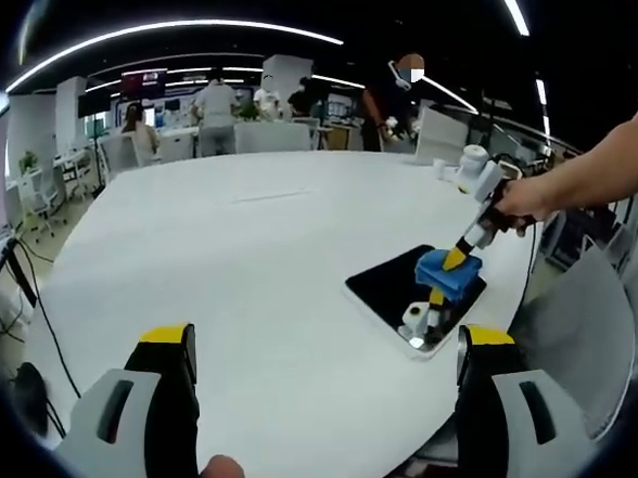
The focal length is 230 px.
Point (x=415, y=402) is at a depth of 0.179 metres.
Looking at point (x=219, y=335) and point (x=398, y=186), the one further back is point (x=398, y=186).
Of point (x=406, y=244) and point (x=199, y=259), the lower depth value goes to point (x=199, y=259).
In camera coordinates, point (x=285, y=275) has a depth of 0.347 metres.
Point (x=162, y=225) and point (x=398, y=186) sit about 0.804 metres from each other.
Relative to the camera, point (x=162, y=225) sits at a depth of 0.440 metres.
Point (x=285, y=275) and point (x=406, y=244) are 0.267 metres apart.
Point (x=199, y=259) lies at a distance from point (x=219, y=335) of about 0.168 metres.
